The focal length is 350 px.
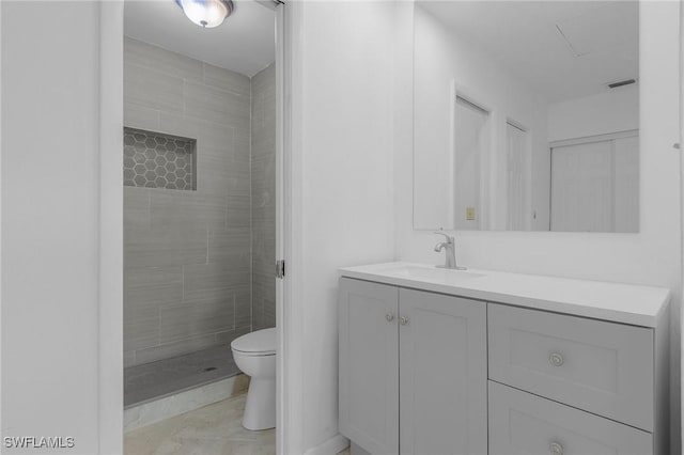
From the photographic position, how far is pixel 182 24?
2.39 m

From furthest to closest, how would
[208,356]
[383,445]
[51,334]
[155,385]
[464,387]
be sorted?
1. [208,356]
2. [155,385]
3. [383,445]
4. [464,387]
5. [51,334]

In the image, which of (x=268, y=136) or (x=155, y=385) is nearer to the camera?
(x=155, y=385)

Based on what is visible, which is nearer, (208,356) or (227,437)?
(227,437)

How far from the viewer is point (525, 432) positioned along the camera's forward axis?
1019 millimetres

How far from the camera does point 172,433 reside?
1827 mm

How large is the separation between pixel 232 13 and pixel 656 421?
2.77 m

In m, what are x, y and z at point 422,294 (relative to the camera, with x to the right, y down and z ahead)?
(0.29, 0.24, 1.27)

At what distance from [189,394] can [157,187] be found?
1562mm

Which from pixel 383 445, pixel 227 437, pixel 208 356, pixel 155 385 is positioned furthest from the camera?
pixel 208 356

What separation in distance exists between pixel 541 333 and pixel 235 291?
100 inches

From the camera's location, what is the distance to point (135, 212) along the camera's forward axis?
253cm

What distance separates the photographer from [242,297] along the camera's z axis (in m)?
3.09

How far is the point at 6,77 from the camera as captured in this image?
865 mm

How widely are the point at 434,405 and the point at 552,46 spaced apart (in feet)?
4.92

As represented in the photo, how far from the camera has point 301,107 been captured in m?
1.51

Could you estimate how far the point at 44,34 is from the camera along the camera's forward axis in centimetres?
92

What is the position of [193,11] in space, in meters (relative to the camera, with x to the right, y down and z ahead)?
(-0.88, -1.29, 2.09)

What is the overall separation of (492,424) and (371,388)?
0.50 m

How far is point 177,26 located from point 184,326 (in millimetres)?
2185

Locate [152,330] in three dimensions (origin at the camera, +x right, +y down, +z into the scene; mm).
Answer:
(-1406, 764, 2598)

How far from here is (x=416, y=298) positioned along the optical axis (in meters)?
1.29

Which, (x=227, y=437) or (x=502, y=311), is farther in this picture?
(x=227, y=437)
